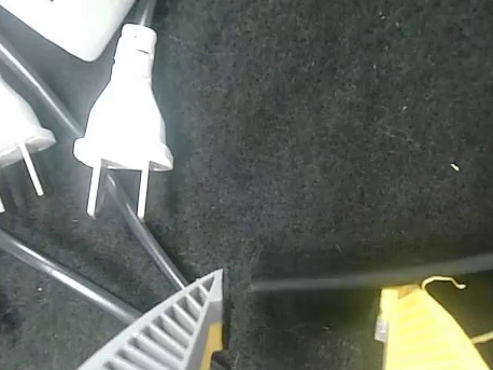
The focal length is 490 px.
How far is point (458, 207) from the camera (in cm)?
12.3
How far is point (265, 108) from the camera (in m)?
0.13
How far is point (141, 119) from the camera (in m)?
0.13
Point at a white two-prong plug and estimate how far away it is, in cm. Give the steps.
Location: (123, 138)
Edges: (86, 127), (162, 117)
Span in pixels = √((162 - 86)² + (127 - 117)²) = 77 px
True span ≈ 2.0 cm
Depth = focal length · true span / span in pixels = 490 · 2.0 / 77 = 12.7 cm
